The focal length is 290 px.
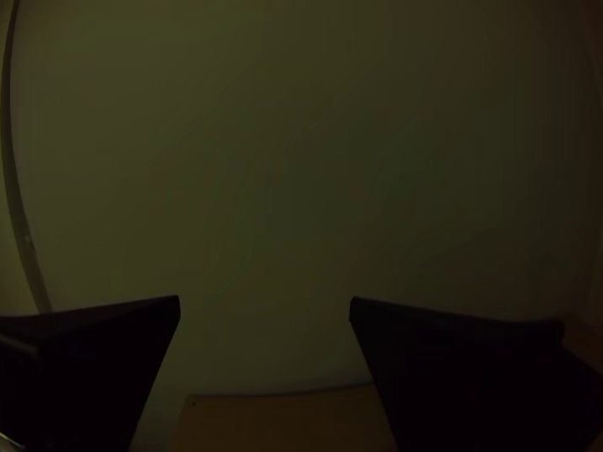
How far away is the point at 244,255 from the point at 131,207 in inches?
9.29

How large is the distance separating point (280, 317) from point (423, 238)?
1.074ft

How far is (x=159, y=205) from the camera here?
0.48 metres

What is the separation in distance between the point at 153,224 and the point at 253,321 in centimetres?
27.1

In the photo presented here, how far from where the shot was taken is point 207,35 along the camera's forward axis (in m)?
0.42

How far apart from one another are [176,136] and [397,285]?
51.3cm

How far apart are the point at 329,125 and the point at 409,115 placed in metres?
0.16

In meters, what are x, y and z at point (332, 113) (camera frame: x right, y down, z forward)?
(0.057, -0.197, 0.480)

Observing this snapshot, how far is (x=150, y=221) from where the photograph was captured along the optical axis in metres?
0.49

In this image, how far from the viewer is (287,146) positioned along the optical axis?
485 millimetres

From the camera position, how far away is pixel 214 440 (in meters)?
0.44

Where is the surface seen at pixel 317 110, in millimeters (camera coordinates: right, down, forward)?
(32, -200, 477)

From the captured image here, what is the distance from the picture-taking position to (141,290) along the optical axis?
51.1cm

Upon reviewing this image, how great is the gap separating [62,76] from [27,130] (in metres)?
0.16

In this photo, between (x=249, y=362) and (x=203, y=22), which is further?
(x=249, y=362)

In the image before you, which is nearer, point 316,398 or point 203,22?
point 203,22

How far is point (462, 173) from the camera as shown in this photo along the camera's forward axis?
0.53 meters

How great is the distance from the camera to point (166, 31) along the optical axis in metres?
0.40

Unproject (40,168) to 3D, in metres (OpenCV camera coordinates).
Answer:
(-0.560, -0.131, 0.429)

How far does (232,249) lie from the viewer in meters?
0.51
